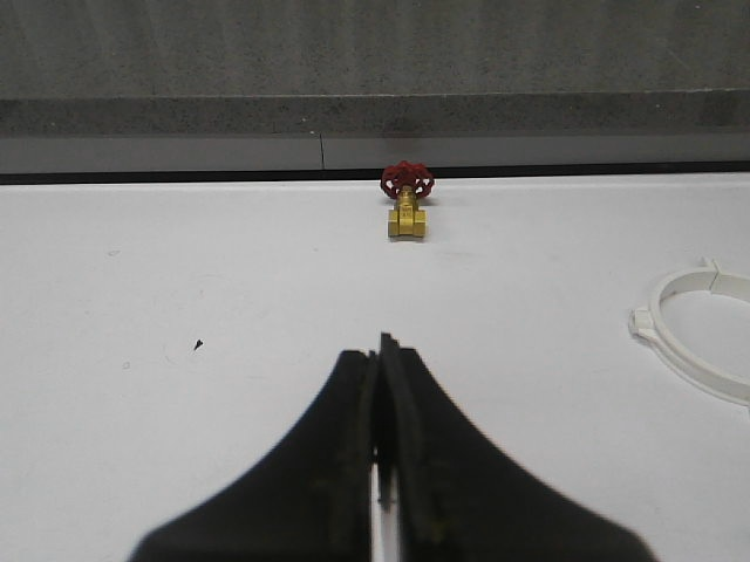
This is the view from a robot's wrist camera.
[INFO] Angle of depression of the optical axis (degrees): 43°
